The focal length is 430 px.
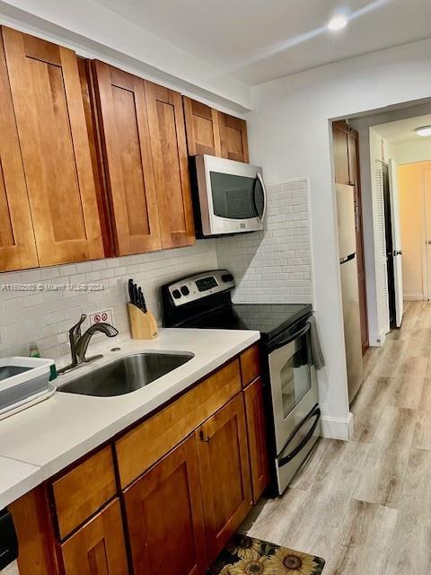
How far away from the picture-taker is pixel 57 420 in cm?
128

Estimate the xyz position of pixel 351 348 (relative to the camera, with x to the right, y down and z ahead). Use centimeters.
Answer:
(97, 43, 309)

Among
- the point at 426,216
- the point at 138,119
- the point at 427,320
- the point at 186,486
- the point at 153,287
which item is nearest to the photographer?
the point at 186,486

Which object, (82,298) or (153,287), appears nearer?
(82,298)

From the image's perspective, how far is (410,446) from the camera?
105 inches

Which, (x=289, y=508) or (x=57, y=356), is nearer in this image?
(x=57, y=356)

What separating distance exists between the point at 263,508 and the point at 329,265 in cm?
142

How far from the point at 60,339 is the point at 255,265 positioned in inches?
57.1

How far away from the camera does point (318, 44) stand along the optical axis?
7.22ft

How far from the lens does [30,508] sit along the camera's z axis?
1.05 meters

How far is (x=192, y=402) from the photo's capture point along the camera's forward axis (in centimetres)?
164

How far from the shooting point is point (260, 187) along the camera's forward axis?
267cm

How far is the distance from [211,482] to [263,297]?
1.41 meters

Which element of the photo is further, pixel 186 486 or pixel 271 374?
pixel 271 374

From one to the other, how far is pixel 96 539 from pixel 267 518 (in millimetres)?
1178

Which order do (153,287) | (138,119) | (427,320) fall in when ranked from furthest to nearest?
(427,320) → (153,287) → (138,119)

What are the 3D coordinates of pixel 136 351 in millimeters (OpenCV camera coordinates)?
(-362, 296, 1999)

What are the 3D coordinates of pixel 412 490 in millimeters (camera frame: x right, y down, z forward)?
(1022, 1050, 2248)

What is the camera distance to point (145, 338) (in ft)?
7.21

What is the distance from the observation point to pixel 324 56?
7.75 ft

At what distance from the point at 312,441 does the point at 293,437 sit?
36cm

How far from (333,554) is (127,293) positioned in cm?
153

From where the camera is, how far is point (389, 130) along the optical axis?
191 inches
